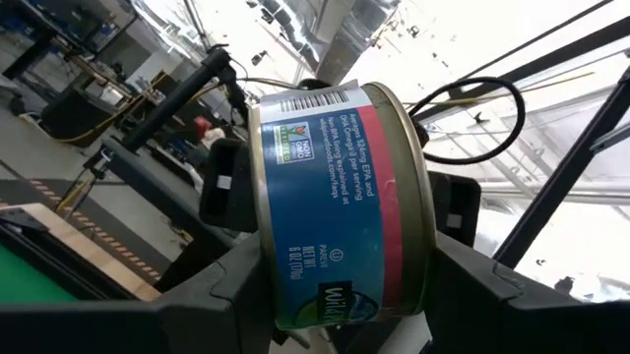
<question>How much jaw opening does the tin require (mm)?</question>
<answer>Just about 46 millimeters.</answer>
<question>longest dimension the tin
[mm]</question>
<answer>70 millimeters end to end.</answer>
